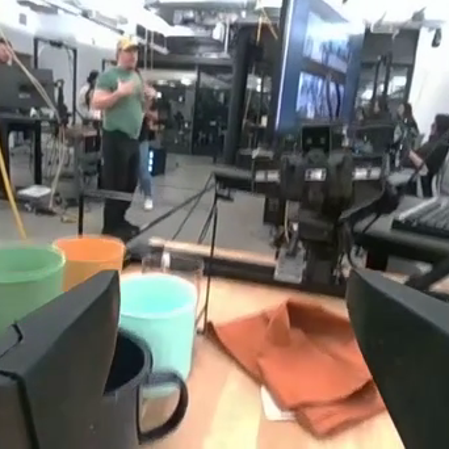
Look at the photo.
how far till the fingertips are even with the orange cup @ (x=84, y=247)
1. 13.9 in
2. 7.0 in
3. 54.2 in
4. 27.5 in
1
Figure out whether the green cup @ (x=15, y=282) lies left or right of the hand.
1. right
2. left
2
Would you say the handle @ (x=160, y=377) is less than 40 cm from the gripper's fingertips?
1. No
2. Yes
2
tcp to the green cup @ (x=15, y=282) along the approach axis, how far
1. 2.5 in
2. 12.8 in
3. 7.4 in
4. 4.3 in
3
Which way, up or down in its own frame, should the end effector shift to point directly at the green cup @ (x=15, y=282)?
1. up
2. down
2
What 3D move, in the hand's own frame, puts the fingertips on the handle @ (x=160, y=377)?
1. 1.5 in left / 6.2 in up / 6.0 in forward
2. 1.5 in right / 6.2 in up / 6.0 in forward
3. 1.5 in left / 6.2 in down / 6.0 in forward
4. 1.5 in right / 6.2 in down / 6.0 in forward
3
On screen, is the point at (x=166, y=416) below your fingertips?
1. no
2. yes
2
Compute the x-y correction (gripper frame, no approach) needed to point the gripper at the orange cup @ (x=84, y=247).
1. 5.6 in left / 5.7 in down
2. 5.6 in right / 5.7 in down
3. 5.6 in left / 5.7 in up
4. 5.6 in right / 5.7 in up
1
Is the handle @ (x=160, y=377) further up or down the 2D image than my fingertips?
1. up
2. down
2
